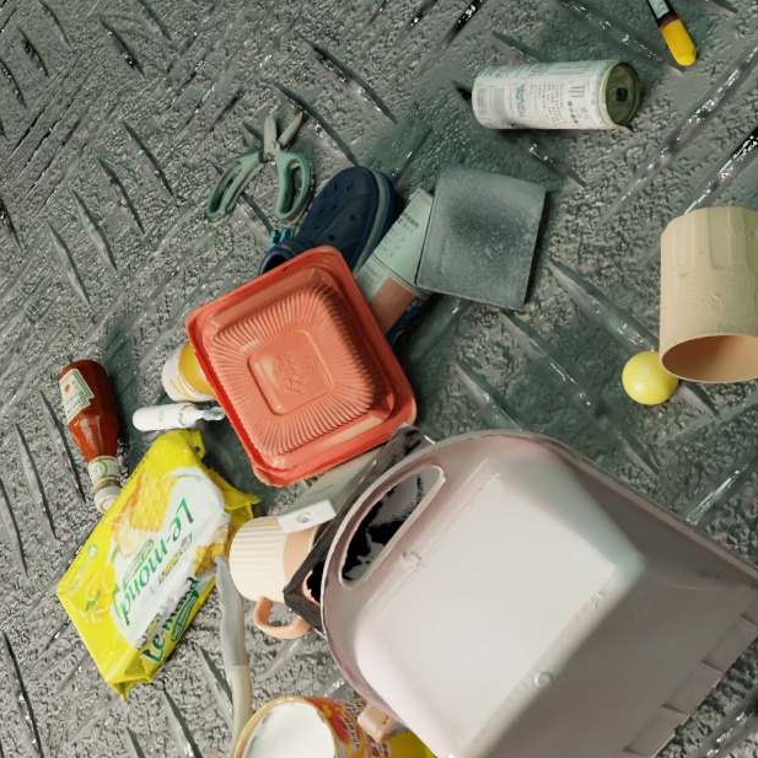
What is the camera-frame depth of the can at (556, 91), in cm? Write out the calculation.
Opposite edges: (471, 95), (641, 95)
Physical size across the view ≈ 15.1 cm
Apparent size = 641 − 471 = 170 px
Focal length ≈ 1130 px
Depth = focal length × physical size / apparent size = 1130 × 15.1 / 170 = 100.4 cm
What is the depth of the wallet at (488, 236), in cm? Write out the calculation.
Opposite edges: (493, 172), (466, 300)
Physical size across the view ≈ 11.4 cm
Apparent size = √((493 − 466)² + (300 − 172)²) = 131 px
Depth = focal length × physical size / apparent size = 1130 × 11.4 / 131 = 98.3 cm
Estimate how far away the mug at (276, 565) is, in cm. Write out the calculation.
Opposite edges: (283, 514), (283, 639)
Physical size across the view ≈ 11.0 cm
Apparent size = 639 − 514 = 125 px
Depth = focal length × physical size / apparent size = 1130 × 11.0 / 125 = 99.4 cm
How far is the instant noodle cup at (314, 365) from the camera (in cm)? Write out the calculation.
Opposite edges: (257, 277), (350, 460)
Physical size across the view ≈ 18.2 cm
Apparent size = √((350 − 257)² + (460 − 277)²) = 205 px
Depth = focal length × physical size / apparent size = 1130 × 18.2 / 205 = 100.3 cm
